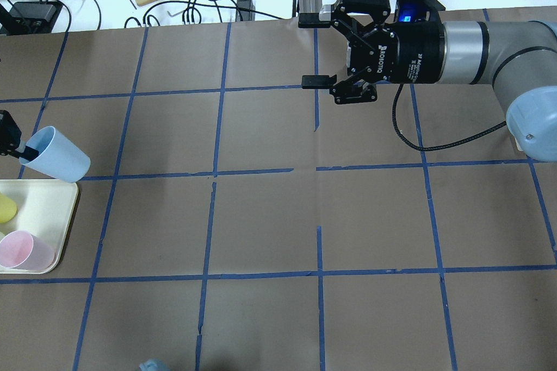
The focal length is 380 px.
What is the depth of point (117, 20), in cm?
121.9
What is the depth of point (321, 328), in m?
0.739
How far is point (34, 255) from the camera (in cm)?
77.1
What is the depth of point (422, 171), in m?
0.866
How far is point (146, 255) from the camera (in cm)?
82.3
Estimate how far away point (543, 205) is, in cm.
82.4
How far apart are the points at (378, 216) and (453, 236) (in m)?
0.162
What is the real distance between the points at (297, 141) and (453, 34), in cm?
52.0
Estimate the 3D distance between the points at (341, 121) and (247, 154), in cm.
24.4
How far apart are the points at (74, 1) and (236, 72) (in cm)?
73.2
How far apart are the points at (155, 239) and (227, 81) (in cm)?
44.0
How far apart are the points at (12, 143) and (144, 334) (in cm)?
42.2
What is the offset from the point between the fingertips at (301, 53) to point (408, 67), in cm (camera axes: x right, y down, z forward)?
12.8, 2.8, -3.4
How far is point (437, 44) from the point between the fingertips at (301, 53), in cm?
16.5
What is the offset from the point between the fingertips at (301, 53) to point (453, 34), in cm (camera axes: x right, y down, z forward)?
17.8, -0.8, -4.5
